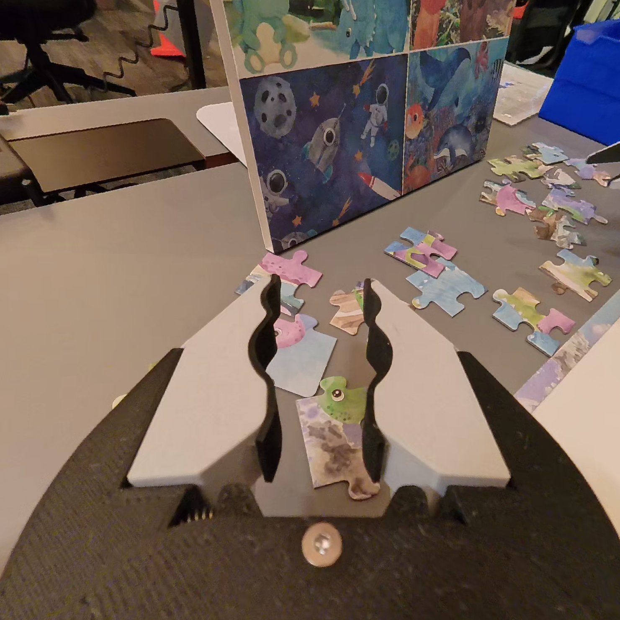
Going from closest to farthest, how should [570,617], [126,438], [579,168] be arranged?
[570,617] → [126,438] → [579,168]

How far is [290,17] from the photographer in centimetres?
19.3

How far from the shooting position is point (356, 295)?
9.44 inches

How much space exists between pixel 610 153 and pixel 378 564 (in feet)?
1.11

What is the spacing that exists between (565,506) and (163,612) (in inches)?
2.55

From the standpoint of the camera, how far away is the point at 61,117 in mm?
364

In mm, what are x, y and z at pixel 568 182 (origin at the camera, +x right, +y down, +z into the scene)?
(297, -146, 371)

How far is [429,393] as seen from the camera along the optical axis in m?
0.08

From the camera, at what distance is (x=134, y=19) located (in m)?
2.91

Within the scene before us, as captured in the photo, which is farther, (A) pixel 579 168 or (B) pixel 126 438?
(A) pixel 579 168

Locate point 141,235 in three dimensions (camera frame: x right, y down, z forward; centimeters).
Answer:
(-12.6, -5.6, 26.3)

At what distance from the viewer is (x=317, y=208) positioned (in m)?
0.26

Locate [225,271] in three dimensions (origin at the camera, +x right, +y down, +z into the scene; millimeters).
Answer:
(-59, -27, 245)

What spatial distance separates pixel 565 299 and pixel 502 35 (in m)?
0.26

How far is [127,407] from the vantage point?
0.08 m

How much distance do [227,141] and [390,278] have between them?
0.23 meters

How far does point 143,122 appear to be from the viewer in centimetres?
37.5

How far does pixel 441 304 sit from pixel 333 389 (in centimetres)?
10.6

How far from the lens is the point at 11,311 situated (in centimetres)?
21.2

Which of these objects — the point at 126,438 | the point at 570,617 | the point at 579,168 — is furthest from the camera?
the point at 579,168

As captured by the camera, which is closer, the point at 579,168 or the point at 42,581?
the point at 42,581

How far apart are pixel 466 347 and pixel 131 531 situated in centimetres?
21.0
